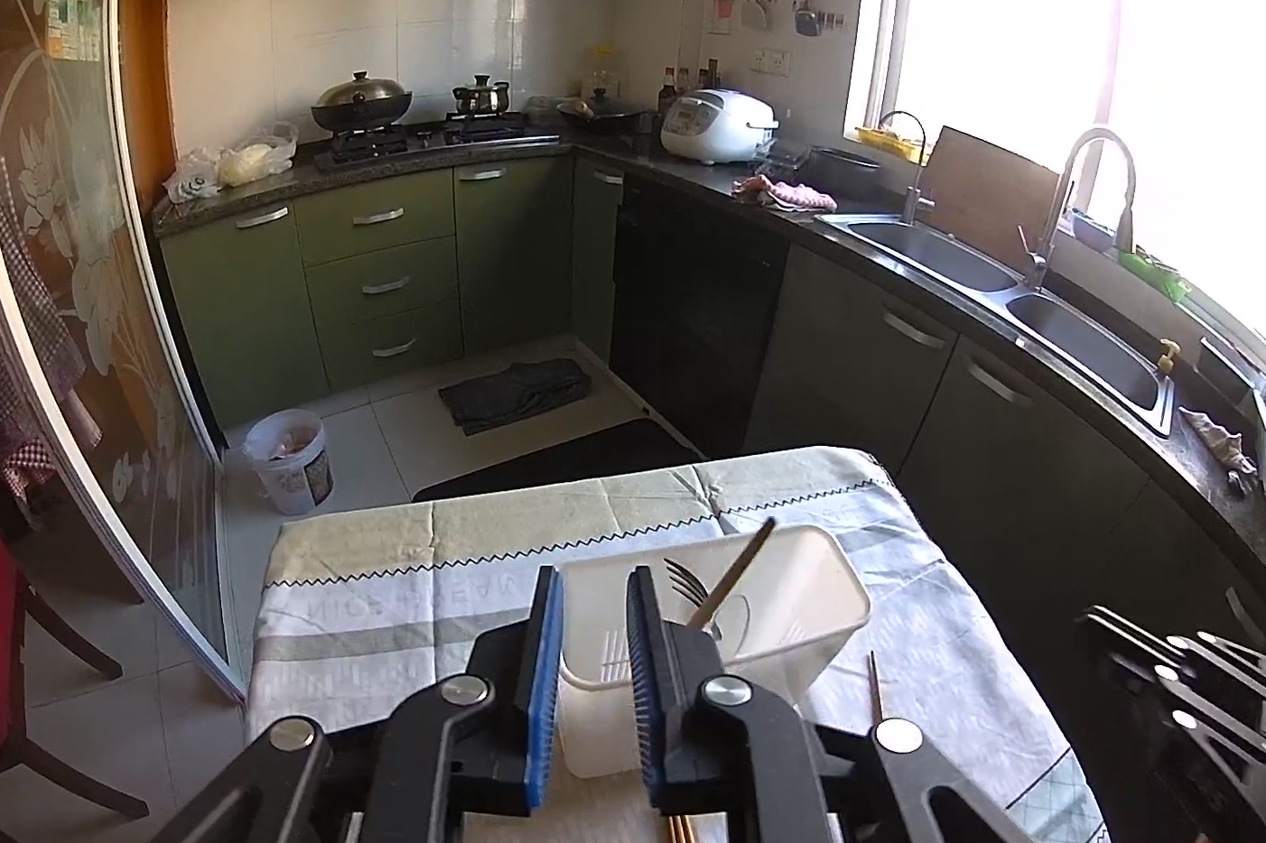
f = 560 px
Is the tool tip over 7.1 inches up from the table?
Yes.

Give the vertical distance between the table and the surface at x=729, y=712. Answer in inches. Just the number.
11.0

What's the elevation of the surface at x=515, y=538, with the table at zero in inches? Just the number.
0.0

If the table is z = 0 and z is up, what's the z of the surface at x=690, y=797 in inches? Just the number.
10.9

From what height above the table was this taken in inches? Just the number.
14.0

